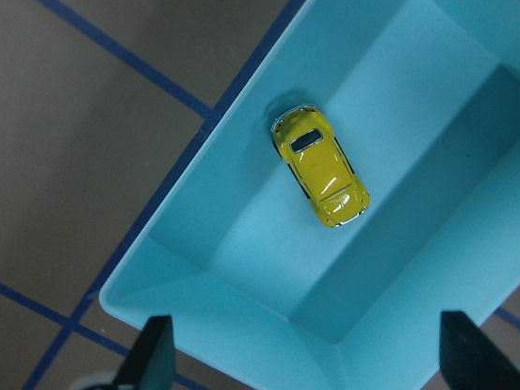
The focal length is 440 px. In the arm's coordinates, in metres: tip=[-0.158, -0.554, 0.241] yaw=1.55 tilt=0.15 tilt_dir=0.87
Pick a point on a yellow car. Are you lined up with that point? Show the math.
Yellow car: pixel (305, 142)
Going straight down, the gripper lands at: (254, 175)
Gap right in the picture ~ 0.039 m
Gap up in the picture ~ 0.034 m
Picture right, in the arm's axes = (cos(yaw), sin(yaw)) = (cos(1.55), sin(1.55)) = (0.021, 1.000)
Picture up, in the arm's axes = (-sin(yaw), cos(yaw)) = (-1.000, 0.021)
Move = gap right * picture right + gap up * picture up = 0.039 * (0.021, 1.000) + 0.034 * (-1.000, 0.021) = (-0.033, 0.040) m
Goal = tip + move = (-0.158, -0.554) + (-0.033, 0.040) = (-0.191, -0.514) m
Distance to move = sqrt((-0.033)**2 + 0.040**2) = 0.052 m
Lined up (within 0.02 m)? 0.052 >= 0.02, so no
